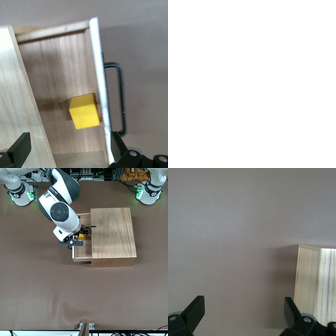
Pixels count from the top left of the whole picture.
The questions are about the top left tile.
- sideways move to the pulled-out light wooden drawer at (68, 88) (millimeters; count right as positive): -11
- gripper-frame up/down to the pulled-out light wooden drawer at (68, 88) (millimeters; use signs: + is down): -38
